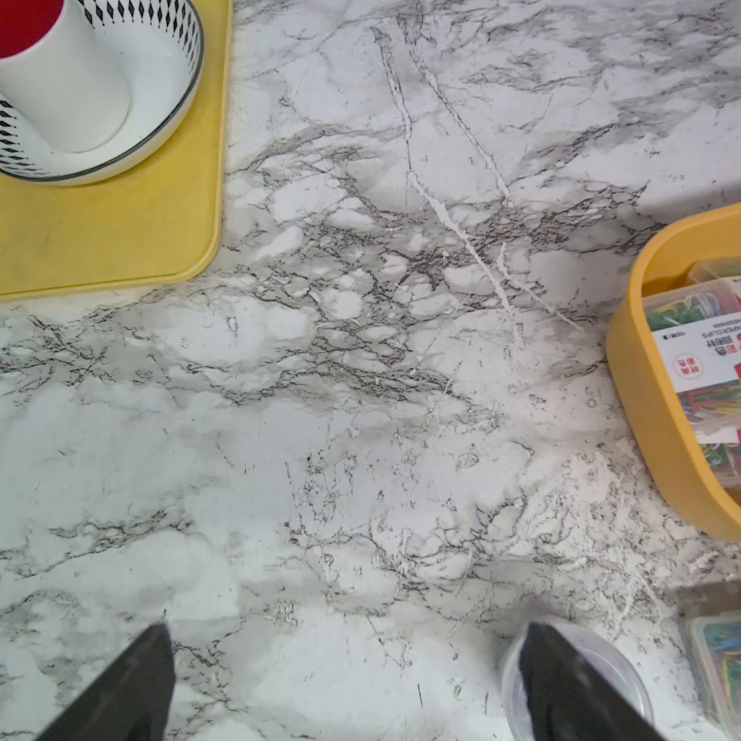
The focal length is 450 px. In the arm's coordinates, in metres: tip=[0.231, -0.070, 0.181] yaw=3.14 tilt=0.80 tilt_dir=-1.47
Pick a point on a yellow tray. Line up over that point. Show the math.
Yellow tray: pixel (122, 231)
Spot straight below the gripper: (372, 587)
Error right in the image ~ -0.188 m
Error up in the image ~ 0.243 m
Image right, in the arm's axes = (cos(yaw), sin(yaw)) = (cos(3.14), sin(3.14)) = (-1.000, 0.002)
Image up, in the arm's axes = (-sin(yaw), cos(yaw)) = (-0.002, -1.000)
Move = error right * image right + error up * image up = -0.188 * (-1.000, 0.002) + 0.243 * (-0.002, -1.000) = (0.188, -0.243) m
Target = tip + move = (0.231, -0.070) + (0.188, -0.243) = (0.419, -0.313) m
Distance to move = sqrt(0.188**2 + (-0.243)**2) = 0.307 m
Already lined up (within 0.02 m)? 0.307 >= 0.02, so no
